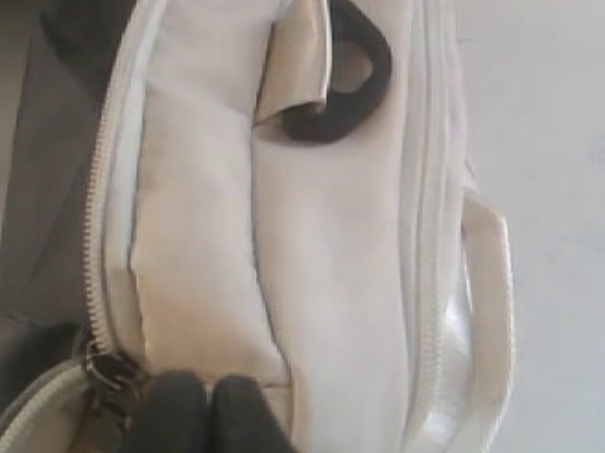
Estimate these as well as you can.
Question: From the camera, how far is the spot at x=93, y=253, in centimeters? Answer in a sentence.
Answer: From the viewpoint of this photo, the spot at x=93, y=253 is 19.4 cm away.

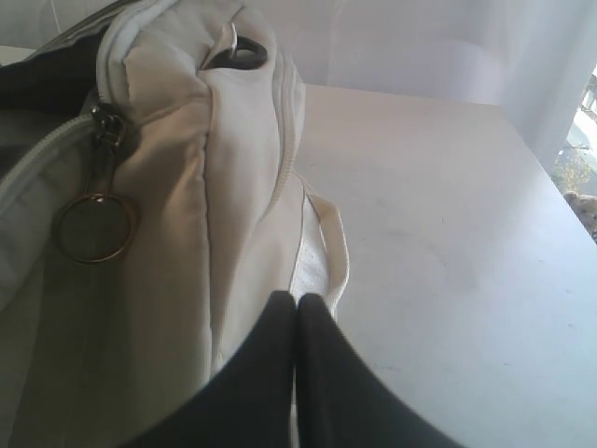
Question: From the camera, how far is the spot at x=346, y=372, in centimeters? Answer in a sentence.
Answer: From the viewpoint of this photo, the spot at x=346, y=372 is 8.0 cm away.

